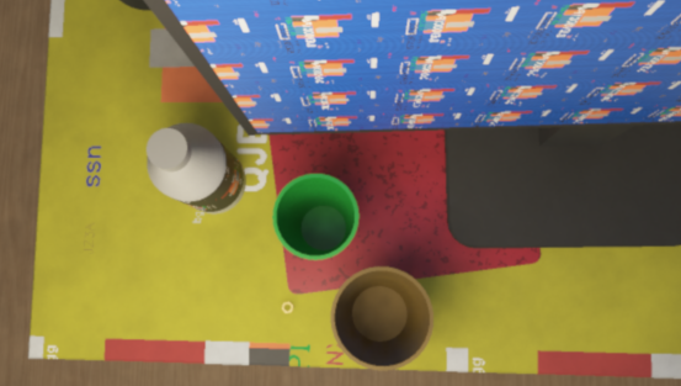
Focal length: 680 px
- Can you tell how far the bottle at (195, 168) is from the camera?
A: 27.7 centimetres B: 93.7 centimetres C: 51.0 centimetres
- C: 51.0 centimetres
- in the picture how much farther away the cup at (382, 318) is than the monitor at (501, 46)
A: 27.9 centimetres B: 45.1 centimetres C: 73.0 centimetres
- A: 27.9 centimetres
- does the camera sit more than 20 centimetres from pixel (171, 137)
A: No B: Yes
- B: Yes
